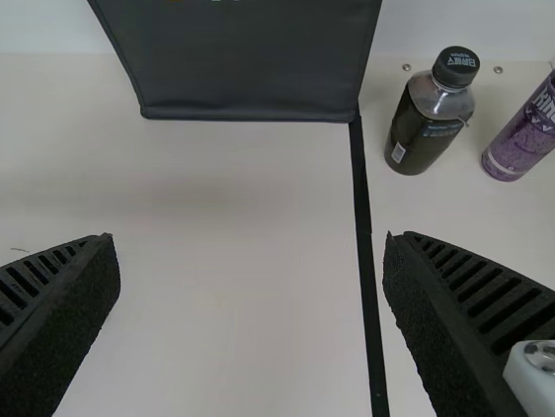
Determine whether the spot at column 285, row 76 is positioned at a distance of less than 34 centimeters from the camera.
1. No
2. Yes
1.
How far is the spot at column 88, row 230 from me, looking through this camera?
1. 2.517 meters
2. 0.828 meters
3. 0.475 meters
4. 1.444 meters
3.
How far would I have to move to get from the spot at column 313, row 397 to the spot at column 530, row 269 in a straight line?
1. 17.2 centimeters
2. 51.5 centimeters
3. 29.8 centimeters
3.
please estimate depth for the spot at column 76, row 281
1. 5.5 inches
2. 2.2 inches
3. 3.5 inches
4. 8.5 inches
3.
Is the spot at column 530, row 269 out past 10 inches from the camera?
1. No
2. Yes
2.
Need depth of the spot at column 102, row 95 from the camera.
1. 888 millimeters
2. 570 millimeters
2.
